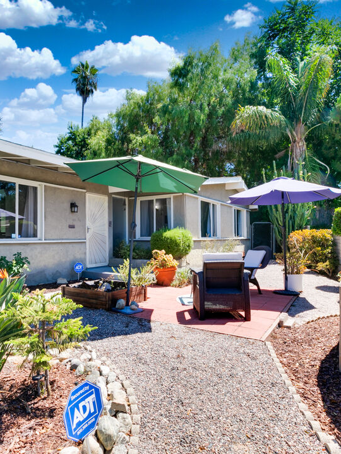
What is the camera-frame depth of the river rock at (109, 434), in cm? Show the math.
Edges: (112, 416), (106, 449)
Real size across the line of sight: about 21.6 cm
Size in the image = sqrt((112 - 106)^2 + (449 - 416)^2) = 34 px
Focal length: about 320 px
Depth = focal length * real size / size in the image = 320 * 21.6 / 34 = 203.3 cm
